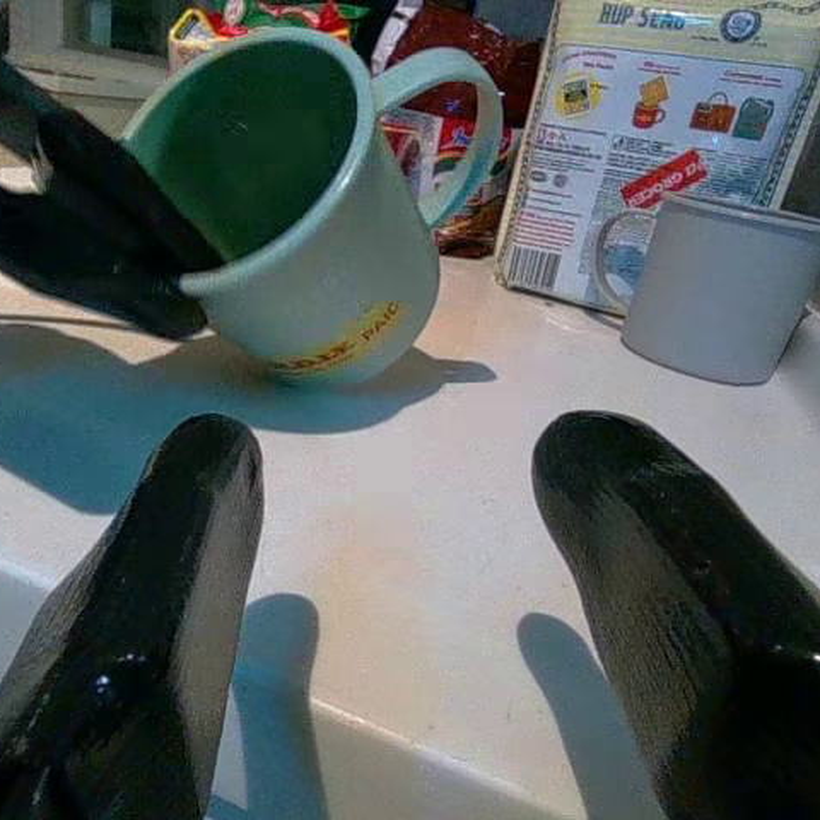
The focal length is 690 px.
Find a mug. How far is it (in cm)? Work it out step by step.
Position in the image: (260, 137)
Edges: (135, 116), (431, 240)
Span in pixels = sqrt((431 - 135)^2 + (240 - 116)^2) = 321 px
Physical span ≈ 10.0 cm
Distance = focal length * physical span / span in pixels = 690 * 10.0 / 321 = 21.5 cm
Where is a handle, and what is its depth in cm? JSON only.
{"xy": [434, 67], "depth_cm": 19.0}
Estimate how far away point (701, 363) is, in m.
0.338
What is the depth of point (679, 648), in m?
0.066
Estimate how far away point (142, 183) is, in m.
0.168
